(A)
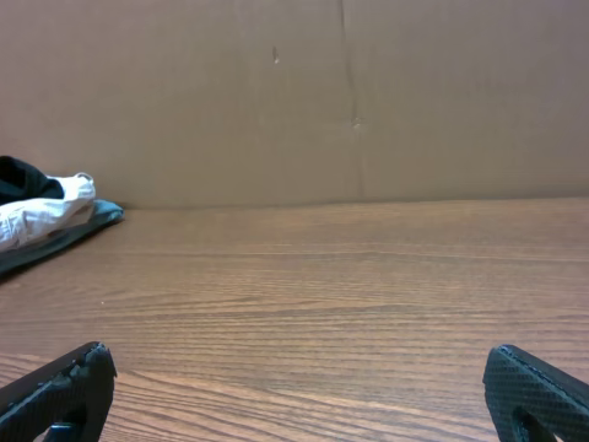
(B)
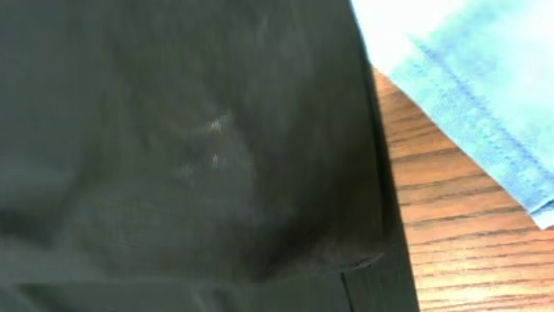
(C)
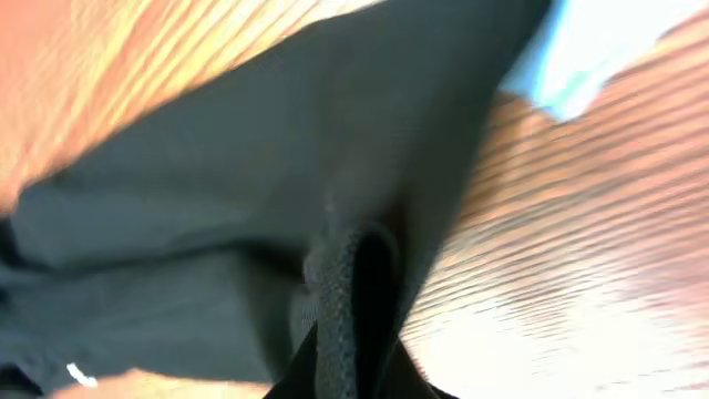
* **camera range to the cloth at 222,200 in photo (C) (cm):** 21
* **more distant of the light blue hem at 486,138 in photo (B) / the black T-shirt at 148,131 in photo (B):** black T-shirt
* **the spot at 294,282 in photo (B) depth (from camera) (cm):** 20
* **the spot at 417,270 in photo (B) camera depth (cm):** 18
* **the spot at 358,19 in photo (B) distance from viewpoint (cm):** 15
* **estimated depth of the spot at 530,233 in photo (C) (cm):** 17
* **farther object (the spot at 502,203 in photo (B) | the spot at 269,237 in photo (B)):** spot at 269,237 in photo (B)
